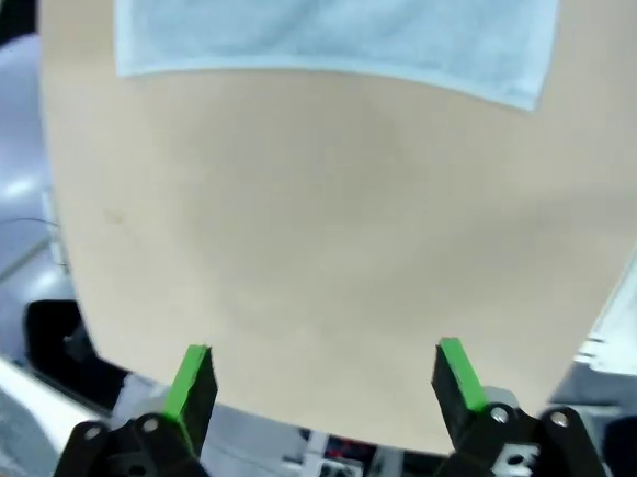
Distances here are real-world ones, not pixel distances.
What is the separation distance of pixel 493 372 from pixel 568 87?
27.4cm

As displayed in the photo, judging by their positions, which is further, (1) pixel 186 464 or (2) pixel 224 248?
(2) pixel 224 248

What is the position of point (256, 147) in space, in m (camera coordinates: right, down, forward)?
(-0.050, -0.073, 0.310)

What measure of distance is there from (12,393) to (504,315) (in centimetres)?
116.3

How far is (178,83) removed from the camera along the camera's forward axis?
299 millimetres

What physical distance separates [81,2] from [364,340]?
429 millimetres

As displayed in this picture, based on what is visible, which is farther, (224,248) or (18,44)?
(18,44)

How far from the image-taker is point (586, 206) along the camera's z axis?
262 mm

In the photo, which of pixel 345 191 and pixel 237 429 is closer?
pixel 345 191

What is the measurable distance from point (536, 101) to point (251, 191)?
235 mm

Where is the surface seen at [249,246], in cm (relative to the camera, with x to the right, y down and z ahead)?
(-6.2, 0.7, 35.6)

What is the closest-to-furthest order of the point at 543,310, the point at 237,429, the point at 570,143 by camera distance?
the point at 570,143, the point at 543,310, the point at 237,429

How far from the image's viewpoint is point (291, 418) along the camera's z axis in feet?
1.522

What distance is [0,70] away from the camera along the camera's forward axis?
4.349 ft

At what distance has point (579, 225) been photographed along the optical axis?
0.887ft

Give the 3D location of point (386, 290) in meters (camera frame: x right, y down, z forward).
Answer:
(0.059, 0.045, 0.342)

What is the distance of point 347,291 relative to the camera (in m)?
0.353

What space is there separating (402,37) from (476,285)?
207 mm

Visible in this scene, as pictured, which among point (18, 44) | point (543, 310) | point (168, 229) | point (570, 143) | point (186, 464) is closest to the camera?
point (186, 464)

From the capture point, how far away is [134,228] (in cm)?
38.3

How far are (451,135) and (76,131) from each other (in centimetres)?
35.5

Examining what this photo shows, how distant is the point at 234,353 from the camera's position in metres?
0.431

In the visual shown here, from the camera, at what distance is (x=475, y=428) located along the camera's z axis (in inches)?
3.45
